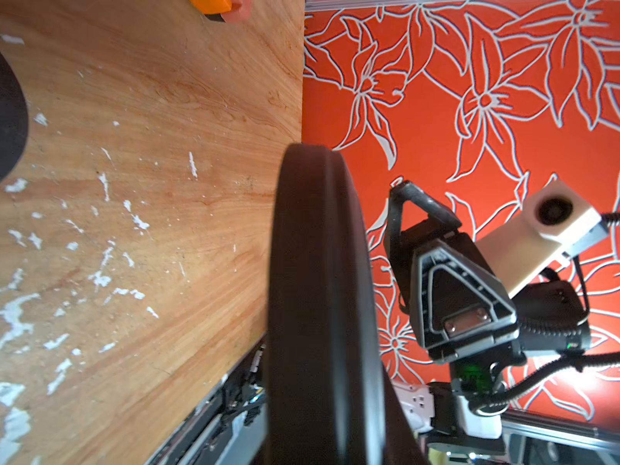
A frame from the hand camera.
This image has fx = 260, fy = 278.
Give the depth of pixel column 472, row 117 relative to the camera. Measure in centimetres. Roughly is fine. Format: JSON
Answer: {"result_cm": 61}
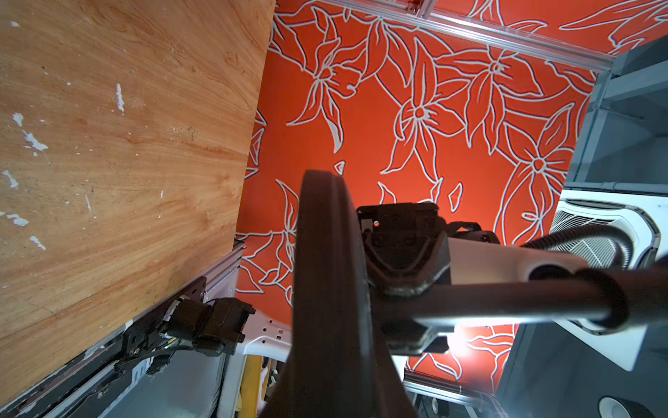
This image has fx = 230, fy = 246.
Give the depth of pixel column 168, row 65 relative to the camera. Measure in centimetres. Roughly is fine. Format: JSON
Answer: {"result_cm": 32}
